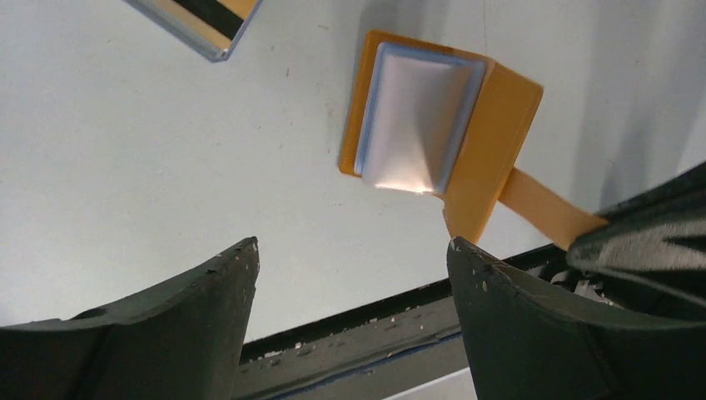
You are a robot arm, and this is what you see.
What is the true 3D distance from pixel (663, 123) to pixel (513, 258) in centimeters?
About 20.0 centimeters
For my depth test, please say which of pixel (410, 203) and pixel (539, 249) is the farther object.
Pixel (539, 249)
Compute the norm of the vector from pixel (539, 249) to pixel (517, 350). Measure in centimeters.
About 33.8 centimeters
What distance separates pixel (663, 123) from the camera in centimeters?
About 35.6 centimeters
